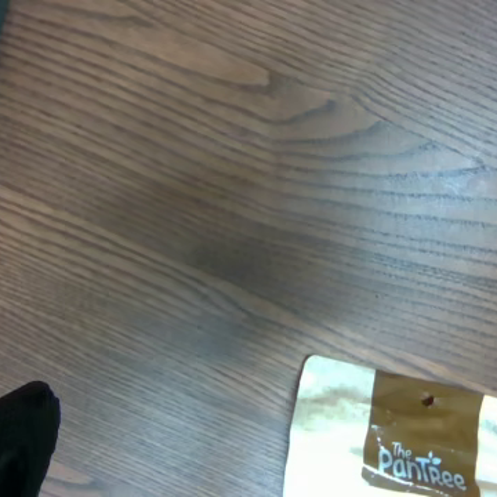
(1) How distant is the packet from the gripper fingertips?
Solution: ~22 cm
